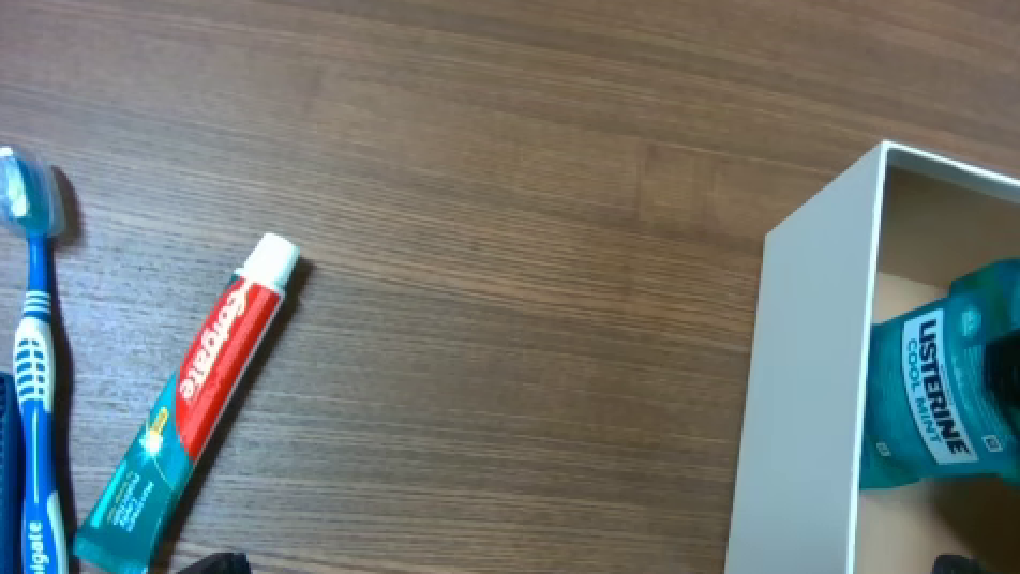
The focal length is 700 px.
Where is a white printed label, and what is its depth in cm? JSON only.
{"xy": [922, 333], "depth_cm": 25.8}
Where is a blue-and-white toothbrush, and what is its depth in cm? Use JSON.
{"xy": [26, 202], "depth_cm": 27.5}
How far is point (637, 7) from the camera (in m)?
0.381
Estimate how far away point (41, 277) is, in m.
0.282
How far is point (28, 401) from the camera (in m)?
0.266
